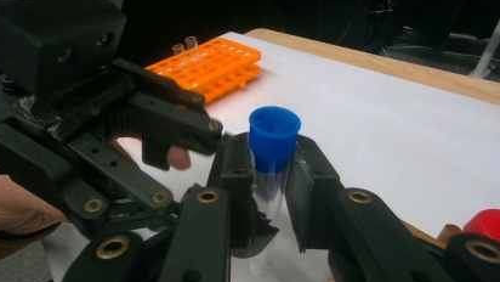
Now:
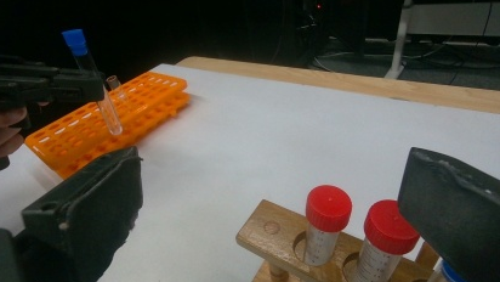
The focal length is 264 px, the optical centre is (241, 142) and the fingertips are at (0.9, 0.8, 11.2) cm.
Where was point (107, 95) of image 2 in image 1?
[183, 54]
